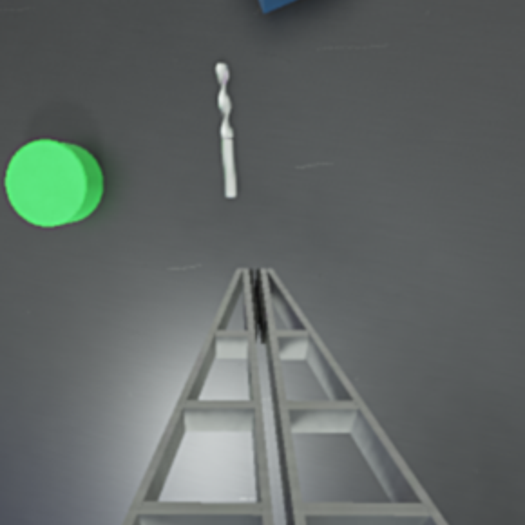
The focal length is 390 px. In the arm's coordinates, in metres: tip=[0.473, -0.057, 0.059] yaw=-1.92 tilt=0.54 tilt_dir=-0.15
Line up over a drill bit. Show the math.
Drill bit: at (227, 134)
Spot straight below the gripper: (258, 232)
Offset right in the image: about -0.017 m
Offset up in the image: about 0.053 m
Image right, in the arm's axes = (cos(yaw), sin(yaw)) = (cos(-1.92), sin(-1.92)) = (-0.342, -0.940)
Image up, in the arm's axes = (-sin(yaw), cos(yaw)) = (0.940, -0.342)
Move = offset right * image right + offset up * image up = -0.017 * (-0.342, -0.940) + 0.053 * (0.940, -0.342) = (0.056, -0.002) m
Target = tip + move = (0.473, -0.057) + (0.056, -0.002) = (0.529, -0.059) m
Length of the move = sqrt(0.056^2 + (-0.002)^2) = 0.056 m
Already lined up (within 0.02 m)? 0.056 >= 0.02, so no
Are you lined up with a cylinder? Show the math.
Cylinder: at (53, 183)
Spot straight below the gripper: (258, 232)
Offset right in the image: about -0.106 m
Offset up in the image: about 0.027 m
Image right, in the arm's axes = (cos(yaw), sin(yaw)) = (cos(-1.92), sin(-1.92)) = (-0.342, -0.940)
Image up, in the arm's axes = (-sin(yaw), cos(yaw)) = (0.940, -0.342)
Move = offset right * image right + offset up * image up = -0.106 * (-0.342, -0.940) + 0.027 * (0.940, -0.342) = (0.062, 0.090) m
Target = tip + move = (0.473, -0.057) + (0.062, 0.090) = (0.535, 0.033) m
Length of the move = sqrt(0.062^2 + 0.090^2) = 0.109 m
Lined up (within 0.02 m)? 0.109 >= 0.02, so no
